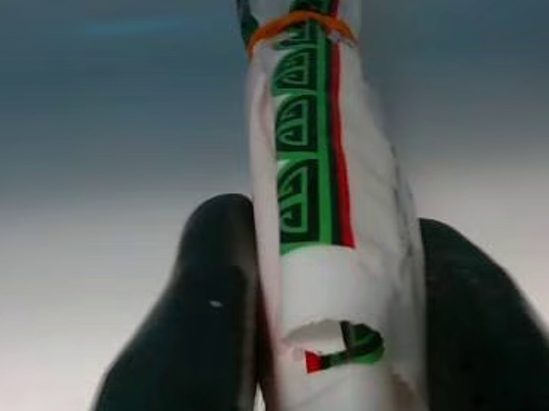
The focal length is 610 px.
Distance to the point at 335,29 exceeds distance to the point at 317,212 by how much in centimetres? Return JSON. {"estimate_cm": 2.8}
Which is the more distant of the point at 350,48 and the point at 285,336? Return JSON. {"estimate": "point at 350,48"}
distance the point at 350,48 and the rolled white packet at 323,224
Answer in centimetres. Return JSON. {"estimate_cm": 3.9}
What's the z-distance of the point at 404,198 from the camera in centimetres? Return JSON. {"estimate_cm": 8.0}
